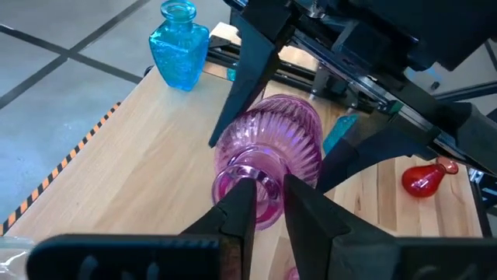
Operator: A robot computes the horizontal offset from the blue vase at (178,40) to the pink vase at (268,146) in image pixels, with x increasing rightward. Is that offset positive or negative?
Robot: Positive
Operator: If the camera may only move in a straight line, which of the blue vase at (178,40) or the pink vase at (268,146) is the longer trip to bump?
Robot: The blue vase
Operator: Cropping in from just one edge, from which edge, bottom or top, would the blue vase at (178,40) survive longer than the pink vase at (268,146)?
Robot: Bottom
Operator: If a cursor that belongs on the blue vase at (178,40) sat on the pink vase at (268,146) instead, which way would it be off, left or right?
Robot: Right
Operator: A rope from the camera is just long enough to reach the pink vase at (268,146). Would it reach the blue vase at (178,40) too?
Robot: No
